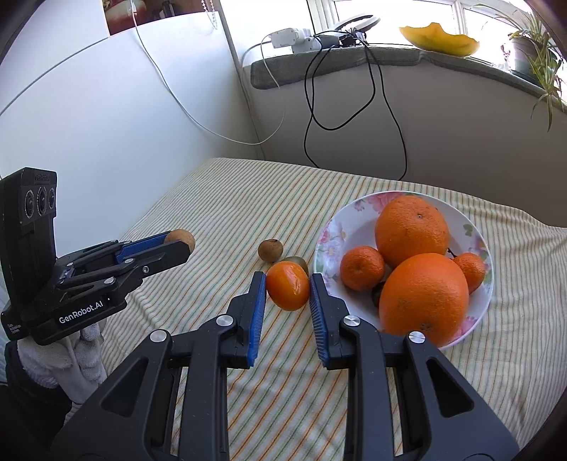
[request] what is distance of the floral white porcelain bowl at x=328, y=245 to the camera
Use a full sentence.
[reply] The camera sees the floral white porcelain bowl at x=328, y=245 at a depth of 204 millimeters.
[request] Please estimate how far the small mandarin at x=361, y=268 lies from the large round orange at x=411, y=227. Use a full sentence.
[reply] The actual distance between the small mandarin at x=361, y=268 and the large round orange at x=411, y=227 is close to 52 millimeters.
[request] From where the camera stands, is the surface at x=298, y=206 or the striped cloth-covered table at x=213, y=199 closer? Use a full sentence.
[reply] Of the surface at x=298, y=206 and the striped cloth-covered table at x=213, y=199, nearest the camera position is the surface at x=298, y=206.
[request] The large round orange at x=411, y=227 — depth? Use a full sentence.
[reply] The camera is separated from the large round orange at x=411, y=227 by 153 millimeters.
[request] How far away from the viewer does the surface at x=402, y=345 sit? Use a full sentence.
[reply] In camera coordinates, the surface at x=402, y=345 has a depth of 63 millimeters.
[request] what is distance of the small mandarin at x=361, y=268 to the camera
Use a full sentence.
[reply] The image puts the small mandarin at x=361, y=268 at a depth of 163 millimeters.
